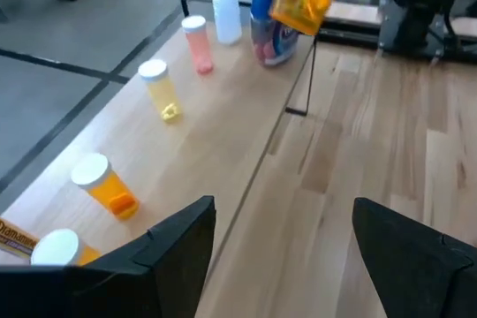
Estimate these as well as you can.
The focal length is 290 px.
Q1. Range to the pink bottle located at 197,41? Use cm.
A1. 32.4 centimetres.

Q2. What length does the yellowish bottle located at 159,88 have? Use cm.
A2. 6.5 centimetres.

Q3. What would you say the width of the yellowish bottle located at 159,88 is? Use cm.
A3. 2.4 centimetres.

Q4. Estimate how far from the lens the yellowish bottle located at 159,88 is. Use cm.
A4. 27.7 centimetres.

